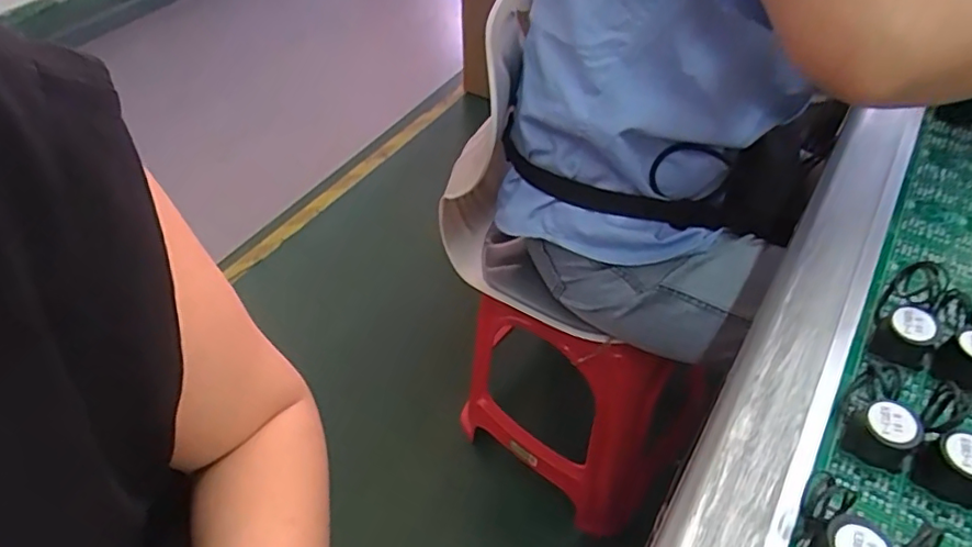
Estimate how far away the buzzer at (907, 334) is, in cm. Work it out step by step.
Edge pixels: (917, 307), (895, 363)
Real size ≈ 3.2 cm
Size in the image = sqrt((917 - 895)^2 + (363 - 307)^2) = 60 px
Focal length ≈ 620 px
Depth = focal length * real size / size in the image = 620 * 3.2 / 60 = 33.1 cm
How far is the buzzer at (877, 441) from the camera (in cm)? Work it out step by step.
Edge pixels: (852, 413), (911, 452)
Real size ≈ 3.3 cm
Size in the image = sqrt((911 - 852)^2 + (452 - 413)^2) = 71 px
Depth = focal length * real size / size in the image = 620 * 3.3 / 71 = 28.8 cm
